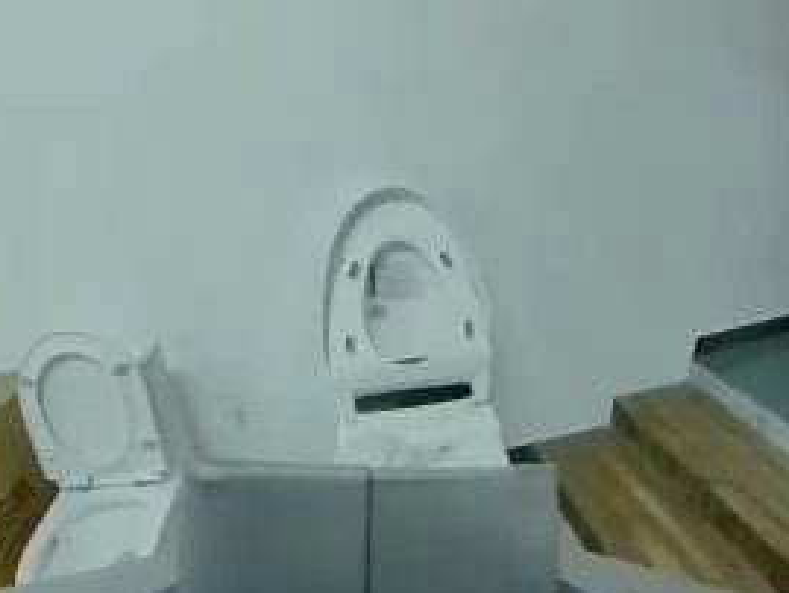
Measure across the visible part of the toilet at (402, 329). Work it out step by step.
True size ~ 41.1 cm
Edge pixels: (325, 336), (488, 322)
Size in pixels = sqrt((488 - 325)**2 + (336 - 322)**2) = 164 px
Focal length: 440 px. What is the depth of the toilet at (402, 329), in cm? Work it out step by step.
Depth = focal length * true size / size in pixels = 440 * 41.1 / 164 = 110.3 cm
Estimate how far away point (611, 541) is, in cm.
109.7
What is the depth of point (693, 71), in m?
1.16
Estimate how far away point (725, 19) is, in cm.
109.9
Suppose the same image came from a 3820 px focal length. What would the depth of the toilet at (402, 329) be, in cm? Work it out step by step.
Depth = focal length * true size / size in pixels = 3820 * 41.1 / 164 = 957.3 cm
